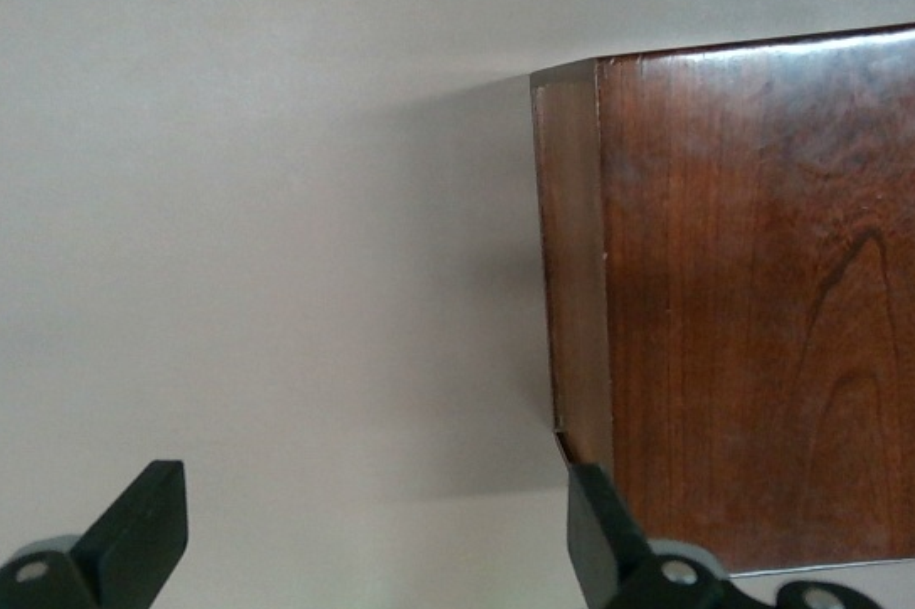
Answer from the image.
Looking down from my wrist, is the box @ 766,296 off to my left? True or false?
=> False.
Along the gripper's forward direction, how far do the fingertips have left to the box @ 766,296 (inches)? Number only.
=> 8.9
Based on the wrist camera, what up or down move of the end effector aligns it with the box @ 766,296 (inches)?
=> 0.6 up
